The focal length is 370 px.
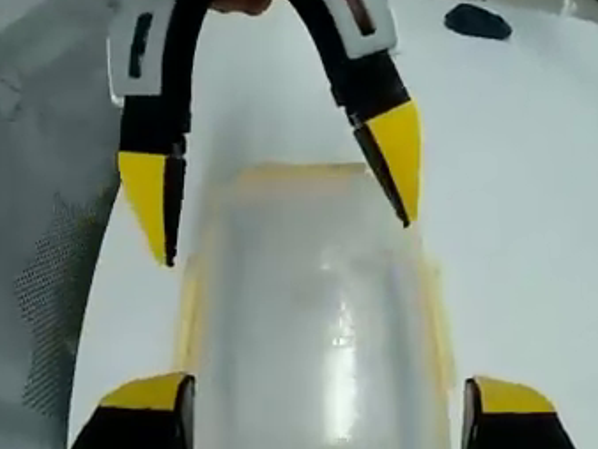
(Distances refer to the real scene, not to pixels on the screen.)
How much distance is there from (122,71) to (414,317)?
0.212 meters

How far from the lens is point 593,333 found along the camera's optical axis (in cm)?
19.9

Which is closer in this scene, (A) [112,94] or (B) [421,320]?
(A) [112,94]

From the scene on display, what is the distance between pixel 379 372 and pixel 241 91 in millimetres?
307

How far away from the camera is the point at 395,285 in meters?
0.240

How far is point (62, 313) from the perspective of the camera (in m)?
0.253

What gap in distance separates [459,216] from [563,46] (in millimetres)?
434

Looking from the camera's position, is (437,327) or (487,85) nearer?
(437,327)

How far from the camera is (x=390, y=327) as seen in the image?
0.223 metres

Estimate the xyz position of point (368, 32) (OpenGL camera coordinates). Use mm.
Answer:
(26, 72, -125)

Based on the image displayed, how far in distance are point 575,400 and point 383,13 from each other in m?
0.255

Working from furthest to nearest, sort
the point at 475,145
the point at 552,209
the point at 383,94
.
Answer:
the point at 475,145 > the point at 552,209 > the point at 383,94

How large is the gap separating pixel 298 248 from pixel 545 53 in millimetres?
472

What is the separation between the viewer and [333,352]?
21.8cm

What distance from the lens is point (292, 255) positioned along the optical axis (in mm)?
259

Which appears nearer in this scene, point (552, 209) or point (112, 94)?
point (112, 94)

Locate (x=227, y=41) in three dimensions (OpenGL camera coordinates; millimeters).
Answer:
(-100, 245, -454)

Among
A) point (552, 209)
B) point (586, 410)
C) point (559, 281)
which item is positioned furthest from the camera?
point (552, 209)

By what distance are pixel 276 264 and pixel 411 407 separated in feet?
0.425

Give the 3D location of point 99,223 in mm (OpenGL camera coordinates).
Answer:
(-187, -2, -316)

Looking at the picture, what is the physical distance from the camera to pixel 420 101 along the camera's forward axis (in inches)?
13.81

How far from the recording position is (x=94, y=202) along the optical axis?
316mm

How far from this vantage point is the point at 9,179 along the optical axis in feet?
0.772
